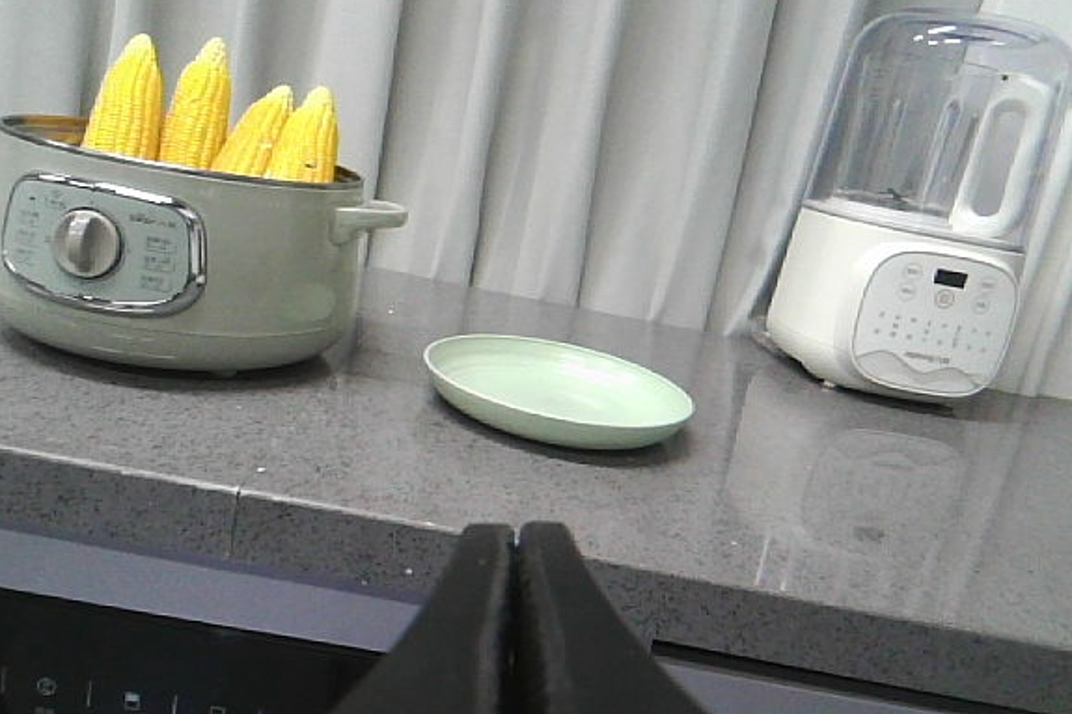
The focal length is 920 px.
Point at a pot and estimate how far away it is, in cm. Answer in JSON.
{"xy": [120, 260], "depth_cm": 53.9}
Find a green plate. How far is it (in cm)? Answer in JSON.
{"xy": [543, 390], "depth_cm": 70.4}
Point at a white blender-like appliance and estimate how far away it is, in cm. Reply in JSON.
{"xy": [895, 297], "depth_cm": 86.2}
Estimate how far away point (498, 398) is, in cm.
66.9
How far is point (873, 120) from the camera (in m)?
0.980
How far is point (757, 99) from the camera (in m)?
1.024
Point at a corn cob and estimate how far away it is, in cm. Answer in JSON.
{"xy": [123, 120], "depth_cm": 67.0}
